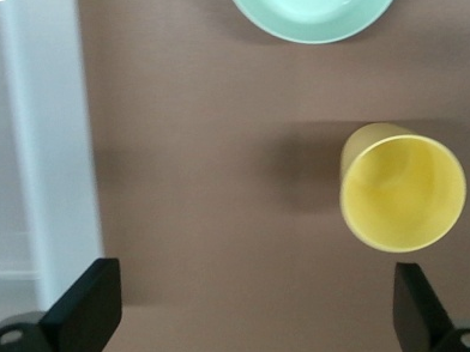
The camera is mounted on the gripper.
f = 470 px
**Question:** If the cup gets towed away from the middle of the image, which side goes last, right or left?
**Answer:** Left

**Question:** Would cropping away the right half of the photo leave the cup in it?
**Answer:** No

